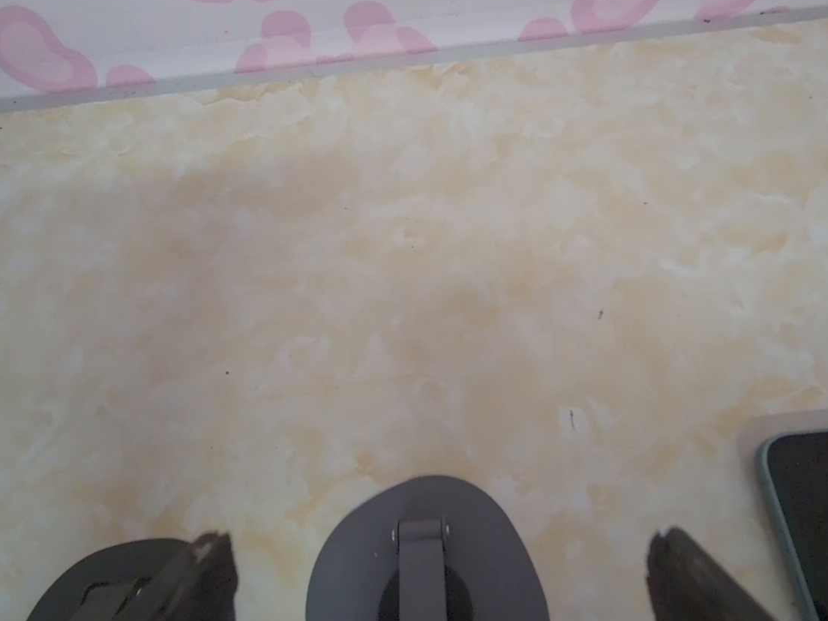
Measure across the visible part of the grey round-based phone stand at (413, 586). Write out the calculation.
Real size ≈ 8.4 cm
Edges: (307, 596), (537, 575)
Size in pixels = √((537 - 307)² + (596 - 575)²) = 231 px
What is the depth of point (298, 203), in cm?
27.0
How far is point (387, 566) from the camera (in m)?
0.184
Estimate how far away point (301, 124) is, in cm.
29.7
